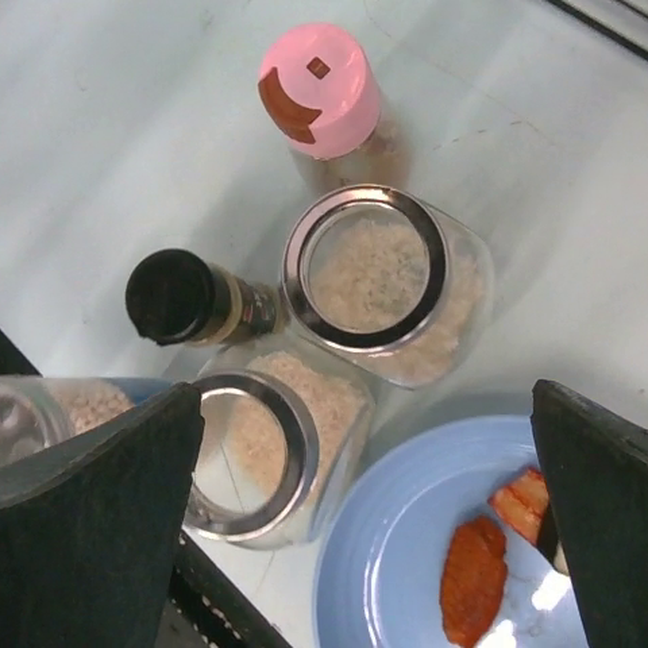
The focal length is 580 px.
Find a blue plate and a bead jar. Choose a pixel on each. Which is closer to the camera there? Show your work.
Blue plate: pixel (424, 489), depth ~ 31.3 cm
Bead jar: pixel (389, 273), depth ~ 23.4 cm
Compare the depths: 23.4 < 31.3
Closer to the camera: bead jar
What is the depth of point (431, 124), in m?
0.336
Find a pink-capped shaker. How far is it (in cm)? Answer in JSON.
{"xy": [321, 95], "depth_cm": 23.5}
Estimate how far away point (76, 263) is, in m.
0.370
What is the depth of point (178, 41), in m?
0.370
